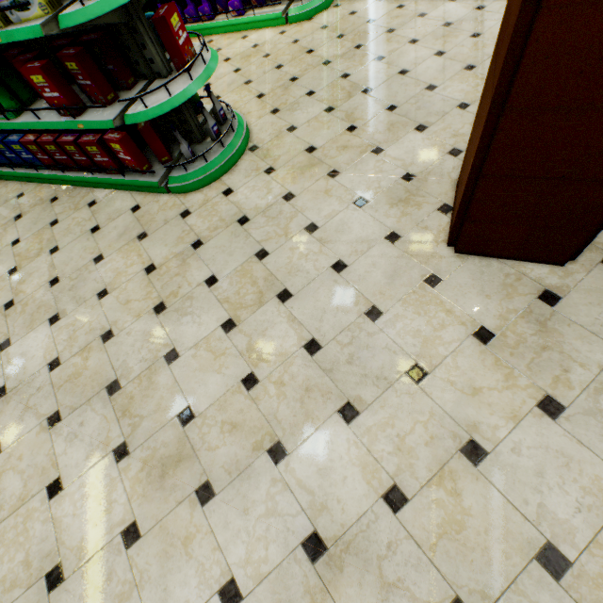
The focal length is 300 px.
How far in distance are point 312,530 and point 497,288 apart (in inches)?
66.0

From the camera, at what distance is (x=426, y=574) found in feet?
4.23

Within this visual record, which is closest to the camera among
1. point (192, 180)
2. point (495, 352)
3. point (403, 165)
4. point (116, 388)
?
point (495, 352)

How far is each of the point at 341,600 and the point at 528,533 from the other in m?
0.85

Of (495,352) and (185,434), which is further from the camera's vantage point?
(185,434)

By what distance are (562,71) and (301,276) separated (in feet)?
5.16

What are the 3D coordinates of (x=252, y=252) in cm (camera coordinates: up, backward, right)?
(38, -239, -39)

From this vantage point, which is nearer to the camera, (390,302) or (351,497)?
(351,497)

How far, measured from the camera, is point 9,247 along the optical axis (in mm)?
3156

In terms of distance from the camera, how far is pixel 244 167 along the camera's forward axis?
9.69 ft

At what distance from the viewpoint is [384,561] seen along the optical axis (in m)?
1.34

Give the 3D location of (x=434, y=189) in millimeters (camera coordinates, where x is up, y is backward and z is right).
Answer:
(851, -2299, 1017)

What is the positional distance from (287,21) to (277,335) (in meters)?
4.94

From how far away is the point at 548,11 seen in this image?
94 cm

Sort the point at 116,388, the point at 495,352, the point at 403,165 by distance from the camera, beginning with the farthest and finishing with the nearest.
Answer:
1. the point at 403,165
2. the point at 116,388
3. the point at 495,352

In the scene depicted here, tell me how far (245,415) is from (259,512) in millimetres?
485

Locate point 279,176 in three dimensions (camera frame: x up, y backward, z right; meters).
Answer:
(1.15, -2.77, -0.20)

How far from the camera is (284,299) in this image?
2.12 metres

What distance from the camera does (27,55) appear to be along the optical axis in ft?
8.13

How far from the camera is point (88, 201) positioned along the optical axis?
3.26m

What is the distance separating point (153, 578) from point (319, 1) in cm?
632

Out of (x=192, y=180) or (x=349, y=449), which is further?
(x=192, y=180)

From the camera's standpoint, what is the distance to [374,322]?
189 cm
